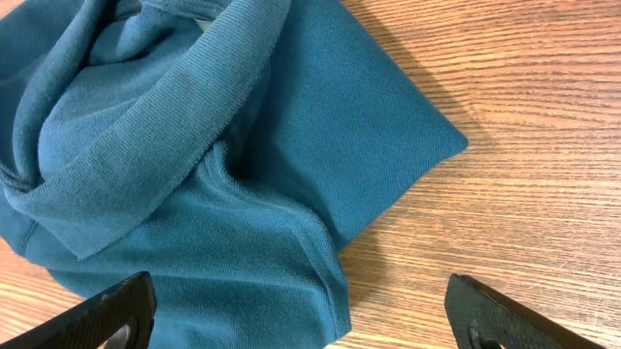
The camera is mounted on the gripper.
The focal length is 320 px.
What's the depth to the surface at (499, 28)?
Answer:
It's roughly 14.9 cm from the lens.
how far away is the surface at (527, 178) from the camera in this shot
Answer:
Roughly 15.0 cm.
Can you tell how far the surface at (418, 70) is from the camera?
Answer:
Somewhere near 16.4 cm.
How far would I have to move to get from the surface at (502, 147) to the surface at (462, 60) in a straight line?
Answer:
Around 4.7 cm, point to point.
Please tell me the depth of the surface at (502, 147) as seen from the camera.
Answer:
The camera is 15.3 cm from the surface at (502, 147).
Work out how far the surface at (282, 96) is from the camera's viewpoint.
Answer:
Looks like 17.0 cm.
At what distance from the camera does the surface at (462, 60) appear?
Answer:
It's about 15.6 cm away.
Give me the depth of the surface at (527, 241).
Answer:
Estimated at 15.2 cm.
